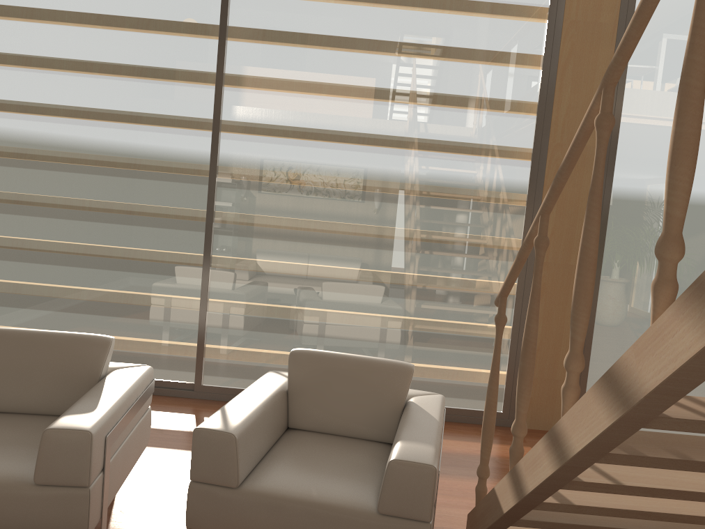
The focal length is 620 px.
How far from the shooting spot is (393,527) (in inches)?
83.4

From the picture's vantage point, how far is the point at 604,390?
140 cm

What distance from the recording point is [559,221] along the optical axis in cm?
417

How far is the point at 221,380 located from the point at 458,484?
180 cm

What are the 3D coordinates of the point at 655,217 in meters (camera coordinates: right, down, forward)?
(2.05, -0.32, 4.18)

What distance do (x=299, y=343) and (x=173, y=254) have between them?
105 centimetres

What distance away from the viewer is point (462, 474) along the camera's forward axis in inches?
135

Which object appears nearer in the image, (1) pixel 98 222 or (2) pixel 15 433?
(2) pixel 15 433

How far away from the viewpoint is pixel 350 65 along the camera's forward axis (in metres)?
4.08

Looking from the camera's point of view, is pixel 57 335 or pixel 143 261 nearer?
pixel 57 335

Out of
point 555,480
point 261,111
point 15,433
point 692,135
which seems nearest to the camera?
point 692,135

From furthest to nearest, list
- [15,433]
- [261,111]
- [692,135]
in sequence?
[261,111]
[15,433]
[692,135]

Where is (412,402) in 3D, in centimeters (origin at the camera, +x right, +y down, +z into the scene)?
(27, 62, 276)

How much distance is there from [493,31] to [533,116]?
2.01 feet

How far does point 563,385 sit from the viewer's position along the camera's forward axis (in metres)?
1.69

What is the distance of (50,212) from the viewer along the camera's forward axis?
13.8ft

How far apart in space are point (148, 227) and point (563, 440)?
331cm

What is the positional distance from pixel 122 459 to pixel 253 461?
0.59 metres

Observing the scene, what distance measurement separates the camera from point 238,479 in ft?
7.27

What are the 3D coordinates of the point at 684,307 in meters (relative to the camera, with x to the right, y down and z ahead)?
(0.59, 0.08, 1.10)

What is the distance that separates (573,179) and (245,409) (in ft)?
9.15

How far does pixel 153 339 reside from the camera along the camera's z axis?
4.28 meters

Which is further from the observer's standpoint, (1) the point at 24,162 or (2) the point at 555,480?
(1) the point at 24,162
